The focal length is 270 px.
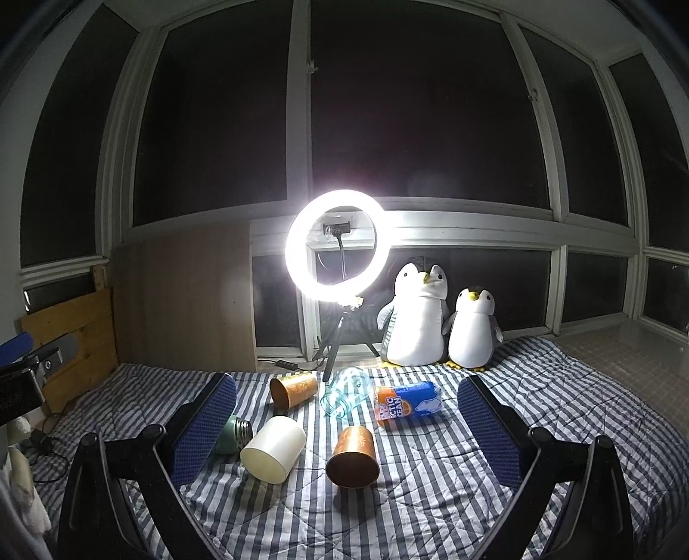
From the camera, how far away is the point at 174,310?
69.0 centimetres

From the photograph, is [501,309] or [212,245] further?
[501,309]

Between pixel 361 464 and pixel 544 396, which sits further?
pixel 544 396

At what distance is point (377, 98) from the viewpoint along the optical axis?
0.679 metres

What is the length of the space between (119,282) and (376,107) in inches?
41.66

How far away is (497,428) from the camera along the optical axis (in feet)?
0.240

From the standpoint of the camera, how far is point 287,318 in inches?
32.97

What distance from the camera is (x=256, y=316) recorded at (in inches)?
32.67

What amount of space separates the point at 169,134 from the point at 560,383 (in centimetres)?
139.6

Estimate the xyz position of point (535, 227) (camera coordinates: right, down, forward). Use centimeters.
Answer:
(65.8, -24.4, 72.0)

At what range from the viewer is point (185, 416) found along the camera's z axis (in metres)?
0.075

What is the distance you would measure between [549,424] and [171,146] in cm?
131.5

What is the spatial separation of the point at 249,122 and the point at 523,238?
0.978m

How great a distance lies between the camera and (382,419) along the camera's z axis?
1.599 ft

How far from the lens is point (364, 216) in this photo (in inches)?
27.25

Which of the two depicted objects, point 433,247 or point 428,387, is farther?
point 433,247

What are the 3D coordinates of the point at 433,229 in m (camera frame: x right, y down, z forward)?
(0.256, -0.199, 0.725)
